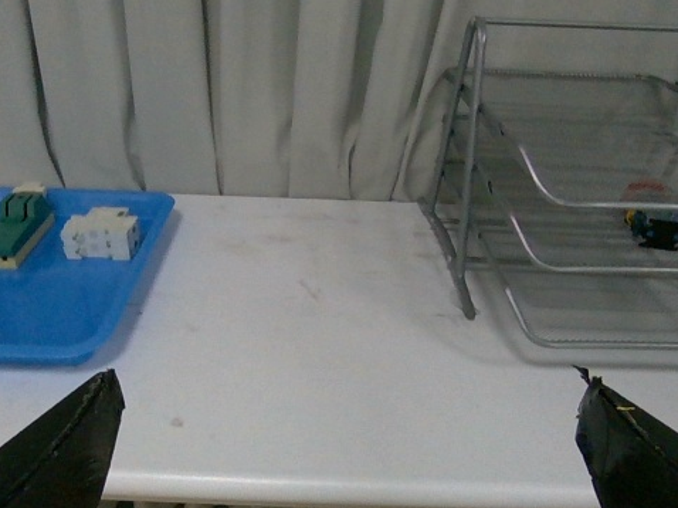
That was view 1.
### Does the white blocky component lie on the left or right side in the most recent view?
left

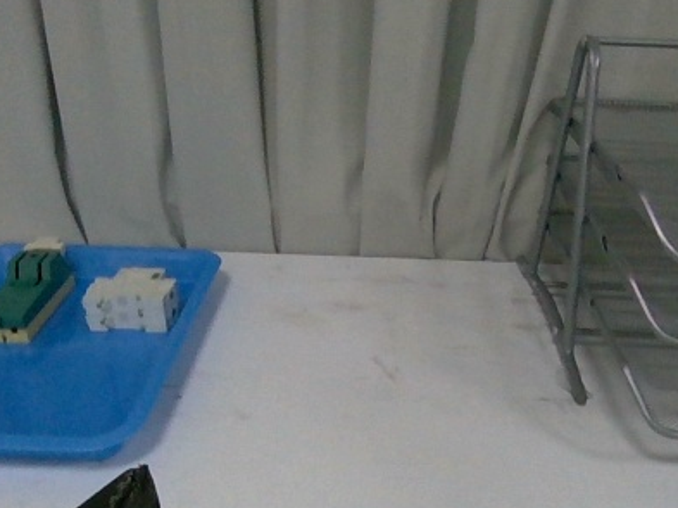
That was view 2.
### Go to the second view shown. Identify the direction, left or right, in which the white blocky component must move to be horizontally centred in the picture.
right

